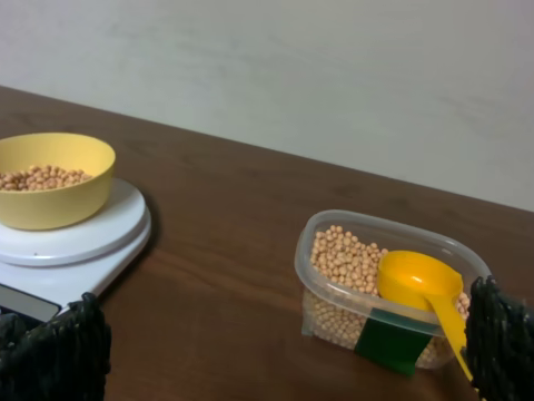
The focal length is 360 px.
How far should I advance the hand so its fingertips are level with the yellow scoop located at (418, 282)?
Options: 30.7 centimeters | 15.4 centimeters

15.4 centimeters

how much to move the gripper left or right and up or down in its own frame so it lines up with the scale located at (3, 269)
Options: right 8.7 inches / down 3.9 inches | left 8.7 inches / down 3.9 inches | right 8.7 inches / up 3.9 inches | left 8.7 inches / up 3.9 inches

left 8.7 inches / down 3.9 inches

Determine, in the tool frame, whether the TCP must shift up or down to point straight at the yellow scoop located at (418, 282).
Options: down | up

down

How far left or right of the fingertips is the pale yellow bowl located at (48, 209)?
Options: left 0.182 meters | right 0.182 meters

left 0.182 meters

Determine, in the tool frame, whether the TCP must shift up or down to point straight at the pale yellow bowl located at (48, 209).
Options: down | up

down

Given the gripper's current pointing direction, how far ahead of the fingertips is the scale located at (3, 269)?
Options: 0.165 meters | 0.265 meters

0.165 meters

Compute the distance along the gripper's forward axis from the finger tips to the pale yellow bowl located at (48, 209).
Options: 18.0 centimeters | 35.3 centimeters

18.0 centimeters

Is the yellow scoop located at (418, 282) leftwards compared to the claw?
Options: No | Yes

No

